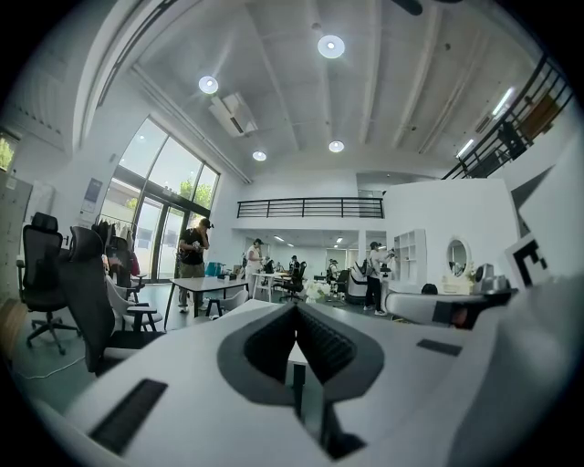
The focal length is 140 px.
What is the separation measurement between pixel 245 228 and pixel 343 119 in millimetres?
5764

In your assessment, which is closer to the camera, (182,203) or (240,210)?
(182,203)

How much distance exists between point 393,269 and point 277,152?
6438mm

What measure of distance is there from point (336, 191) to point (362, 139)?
250.4 cm

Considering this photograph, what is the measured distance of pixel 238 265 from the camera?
19.597 feet

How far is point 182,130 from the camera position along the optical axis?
3.025m

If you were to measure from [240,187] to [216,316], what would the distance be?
6209mm

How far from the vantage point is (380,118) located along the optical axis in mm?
3556

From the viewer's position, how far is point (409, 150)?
4460 millimetres

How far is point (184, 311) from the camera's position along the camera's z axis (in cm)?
213.6

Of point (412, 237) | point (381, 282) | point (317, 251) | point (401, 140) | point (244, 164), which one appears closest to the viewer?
point (412, 237)

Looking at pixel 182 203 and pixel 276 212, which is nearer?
pixel 182 203

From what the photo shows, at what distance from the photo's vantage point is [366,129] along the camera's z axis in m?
4.054

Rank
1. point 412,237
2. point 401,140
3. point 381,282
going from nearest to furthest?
1. point 412,237
2. point 381,282
3. point 401,140

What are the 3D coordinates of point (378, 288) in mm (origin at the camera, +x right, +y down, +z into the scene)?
(2212, 1397, 3063)

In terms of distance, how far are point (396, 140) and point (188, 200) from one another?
817.7 centimetres

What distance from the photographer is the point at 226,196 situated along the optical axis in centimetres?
544.4

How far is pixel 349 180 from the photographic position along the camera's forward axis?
511.9cm

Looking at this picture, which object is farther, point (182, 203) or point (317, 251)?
point (317, 251)

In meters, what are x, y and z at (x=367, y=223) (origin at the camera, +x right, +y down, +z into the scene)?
(2.633, -0.367, 4.457)

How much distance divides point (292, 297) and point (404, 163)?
6.790m

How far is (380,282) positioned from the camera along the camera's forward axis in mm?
3328

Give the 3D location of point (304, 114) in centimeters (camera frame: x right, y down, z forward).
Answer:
(43.0, -418.1, 388.3)
